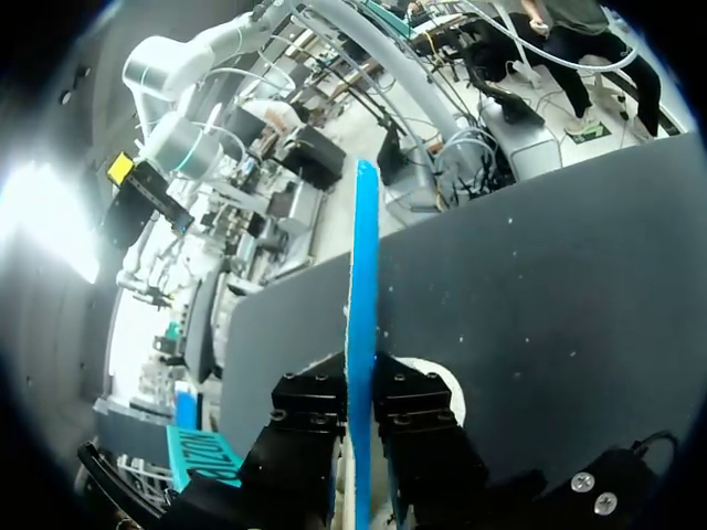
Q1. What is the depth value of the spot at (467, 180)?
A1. Around 88.5cm

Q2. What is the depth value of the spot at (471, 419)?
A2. Around 12.6cm

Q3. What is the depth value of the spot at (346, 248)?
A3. Around 156.5cm

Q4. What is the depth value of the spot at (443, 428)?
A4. Around 6.0cm

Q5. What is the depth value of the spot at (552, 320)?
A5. Around 11.2cm

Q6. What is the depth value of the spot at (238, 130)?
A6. Around 154.9cm

